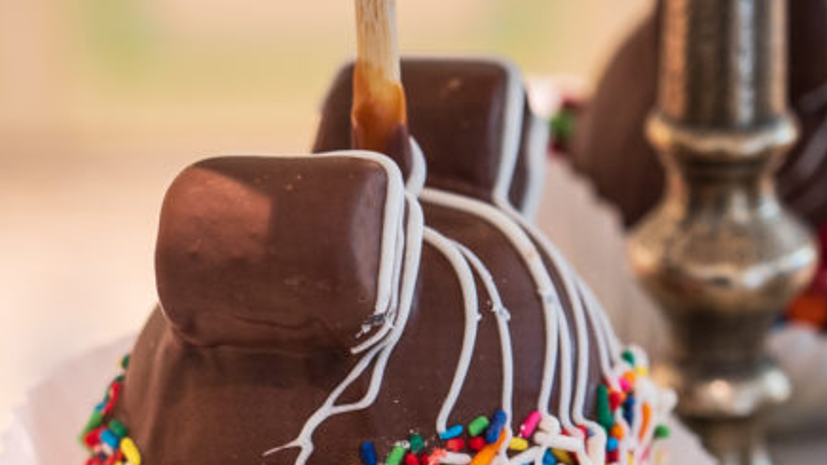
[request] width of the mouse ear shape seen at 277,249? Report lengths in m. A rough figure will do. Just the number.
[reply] 0.04
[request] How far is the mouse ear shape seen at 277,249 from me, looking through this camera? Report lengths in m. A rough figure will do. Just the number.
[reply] 0.37
